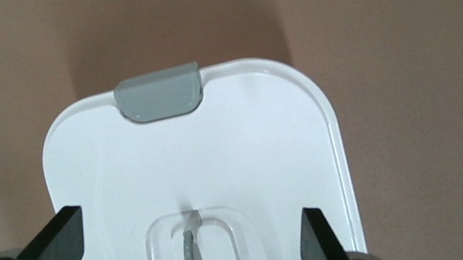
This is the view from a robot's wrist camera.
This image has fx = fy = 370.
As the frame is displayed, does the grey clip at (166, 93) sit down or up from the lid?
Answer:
up
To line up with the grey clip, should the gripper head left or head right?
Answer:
left
